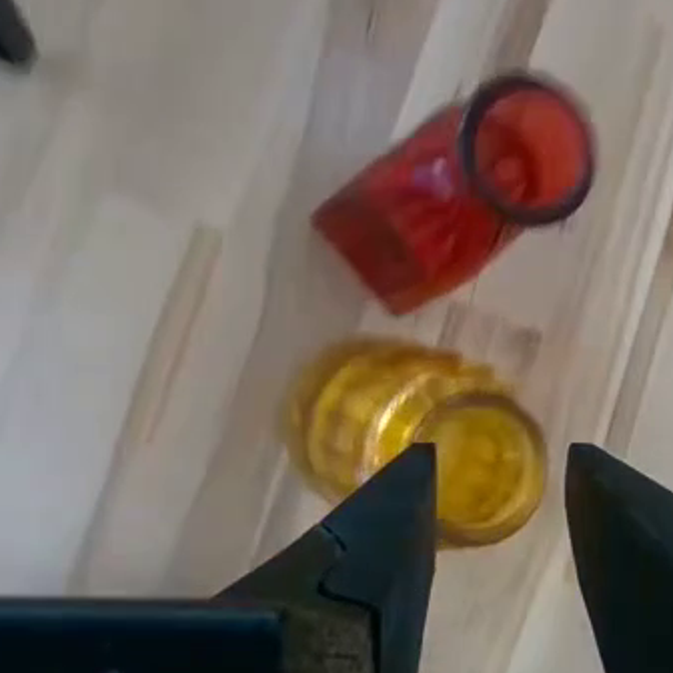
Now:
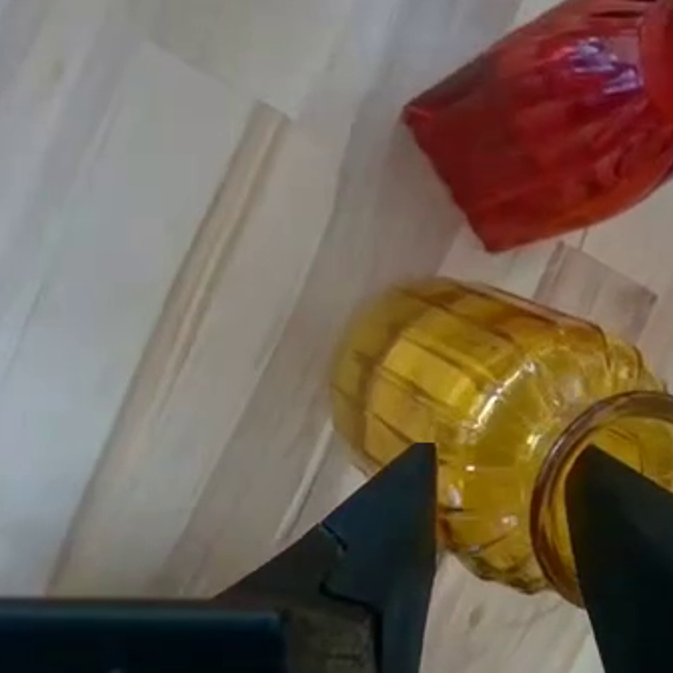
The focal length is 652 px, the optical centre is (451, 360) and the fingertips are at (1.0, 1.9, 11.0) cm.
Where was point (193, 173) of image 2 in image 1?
[150, 282]
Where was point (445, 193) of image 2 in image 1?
[353, 275]
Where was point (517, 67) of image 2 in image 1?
[381, 185]
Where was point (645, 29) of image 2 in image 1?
[453, 158]
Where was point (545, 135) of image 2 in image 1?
[408, 230]
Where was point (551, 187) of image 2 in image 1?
[420, 265]
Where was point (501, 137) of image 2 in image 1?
[380, 233]
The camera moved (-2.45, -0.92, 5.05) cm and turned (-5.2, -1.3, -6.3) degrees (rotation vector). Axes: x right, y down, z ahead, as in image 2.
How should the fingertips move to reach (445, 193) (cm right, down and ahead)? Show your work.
Match in image 1: (353, 275)
Lens distortion: small
With the camera's turn undone = (353, 275) rotated by (5.2, 1.3, 6.3) degrees = (380, 205)
Shift in x = 380 - 445 = -65 px
Pixels from centre = 380 - 451 = -71 px
Depth = (focal length × move right - pixels from centre × move ahead) / shift = (652 × (-2.45) - (-71) × 5.05) / (-65) = (-1597.4 - (-358.55)) / (-65) = -1238.85 / (-65) = 19.1 cm
Right of the camera = (x - centre x) × depth / focal length = (445 - 451) × 19.1 / 652 = -0.2 cm
Down from the camera = (y - centre y) × depth / focal length = (193 - 360) × 19.1 / 652 = -4.9 cm
Offset = (right, down, depth) - fingertips = (-0.2, -4.9, 19.1) - (1.0, 1.9, 11.0) = (-1.2, -6.8, 8.1) cm
If I closed now, would that point be between the fingertips? no
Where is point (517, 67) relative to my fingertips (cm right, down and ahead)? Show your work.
Match in image 1: (381, 185)
Lens distortion: small
With the camera's turn undone = (381, 185) rotated by (5.2, 1.3, 6.3) degrees = (418, 114)
Shift in x = 418 - 517 = -99 px
Pixels from centre = 418 - 451 = -33 px
Depth = (focal length × move right - pixels from centre × move ahead) / shift = (652 × (-2.45) - (-33) × 5.05) / (-99) = (-1597.4 - (-166.65)) / (-99) = -1430.75 / (-99) = 14.5 cm
Right of the camera = (x - centre x) × depth / focal length = (517 - 451) × 14.5 / 652 = 1.5 cm
Down from the camera = (y - centre y) × depth / focal length = (67 - 360) × 14.5 / 652 = -6.5 cm
Offset = (right, down, depth) - fingertips = (1.5, -6.5, 14.5) - (1.0, 1.9, 11.0) = (0.5, -8.4, 3.5) cm
If I closed now, would that point be between the fingertips? no
